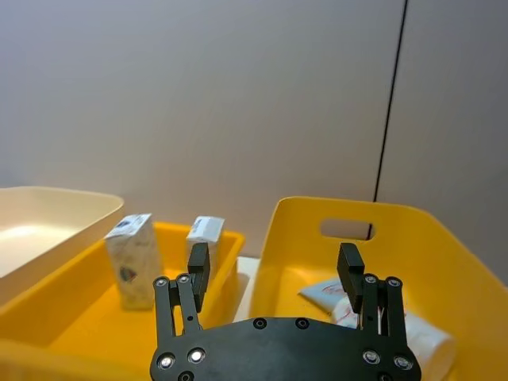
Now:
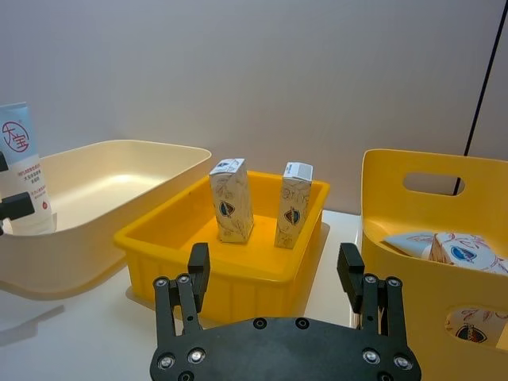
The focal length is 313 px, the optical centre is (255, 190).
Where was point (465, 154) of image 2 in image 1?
[374, 200]
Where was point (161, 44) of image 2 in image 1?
[63, 85]
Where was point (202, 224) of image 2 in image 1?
[106, 287]
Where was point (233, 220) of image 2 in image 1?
[136, 285]
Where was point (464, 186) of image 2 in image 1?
[376, 231]
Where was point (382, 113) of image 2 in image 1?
[295, 161]
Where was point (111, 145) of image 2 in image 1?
[8, 193]
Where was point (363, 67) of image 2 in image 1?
[273, 115]
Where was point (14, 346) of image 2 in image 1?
out of view
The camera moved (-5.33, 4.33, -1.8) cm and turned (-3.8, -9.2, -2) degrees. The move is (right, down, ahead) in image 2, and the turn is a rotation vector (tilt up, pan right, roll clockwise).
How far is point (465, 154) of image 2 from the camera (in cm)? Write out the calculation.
In image 1: (374, 200)
Lens distortion: small
Without the rotation = (374, 200) rotated by (3.8, 9.2, 2) degrees = (436, 185)
Disparity in y = 185 - 154 = 31 px
Pixels from centre = 185 - 190 = -5 px
Depth = (focal length * move down - pixels from centre * move ahead) / disparity = (313 * 4.33 - (-5) * (-1.8)) / 31 = (1355.29 - 9) / 31 = 1346.29 / 31 = 43.4 cm
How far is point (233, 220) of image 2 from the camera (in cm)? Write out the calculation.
In image 1: (136, 285)
Lens distortion: small
Without the rotation = (136, 285) rotated by (3.8, 9.2, 2) degrees = (189, 256)
Disparity in x = 189 - 233 = -44 px
Pixels from centre = 189 - 255 = -66 px
Depth = (focal length * move right - pixels from centre * move ahead) / disparity = (313 * (-5.33) - (-66) * (-1.8)) / (-44) = (-1668.29 - 118.8) / (-44) = -1787.09 / (-44) = 40.6 cm
